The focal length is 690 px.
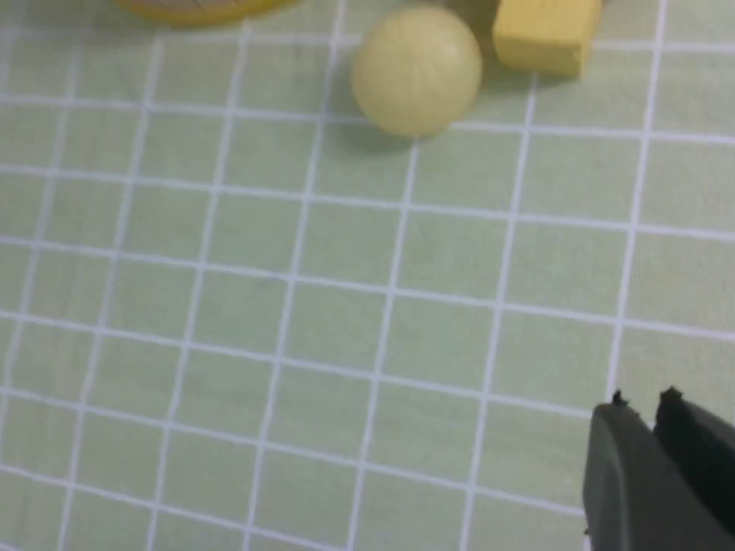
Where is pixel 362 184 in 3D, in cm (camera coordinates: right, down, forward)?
(-0.2, -4.4, 33.2)

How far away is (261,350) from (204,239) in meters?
0.06

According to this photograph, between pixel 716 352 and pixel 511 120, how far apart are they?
130mm

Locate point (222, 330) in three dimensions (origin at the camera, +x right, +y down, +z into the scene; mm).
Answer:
(-72, 28, 346)

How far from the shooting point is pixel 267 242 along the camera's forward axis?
0.34 meters

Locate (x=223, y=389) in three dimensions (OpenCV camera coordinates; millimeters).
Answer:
(-71, 56, 343)

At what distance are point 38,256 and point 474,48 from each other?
25.9cm

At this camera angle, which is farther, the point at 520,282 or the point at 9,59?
the point at 9,59

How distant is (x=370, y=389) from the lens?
0.32 m

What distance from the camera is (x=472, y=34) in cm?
29.6

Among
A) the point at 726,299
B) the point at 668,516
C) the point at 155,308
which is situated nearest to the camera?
the point at 668,516

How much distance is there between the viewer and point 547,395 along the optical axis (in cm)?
29.7

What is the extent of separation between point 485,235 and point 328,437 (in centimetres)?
11.9

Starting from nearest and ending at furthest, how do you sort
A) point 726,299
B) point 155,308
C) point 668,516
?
point 668,516, point 726,299, point 155,308

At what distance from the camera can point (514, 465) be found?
29.8 centimetres

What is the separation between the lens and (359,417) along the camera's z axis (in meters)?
0.32

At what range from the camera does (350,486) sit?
32.0 cm

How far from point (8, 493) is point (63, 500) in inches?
1.41

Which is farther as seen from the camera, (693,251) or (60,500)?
(60,500)

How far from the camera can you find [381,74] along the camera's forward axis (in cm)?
29.4

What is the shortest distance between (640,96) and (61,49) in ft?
1.02

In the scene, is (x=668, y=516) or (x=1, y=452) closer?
(x=668, y=516)

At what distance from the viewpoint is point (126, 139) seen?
37.3cm
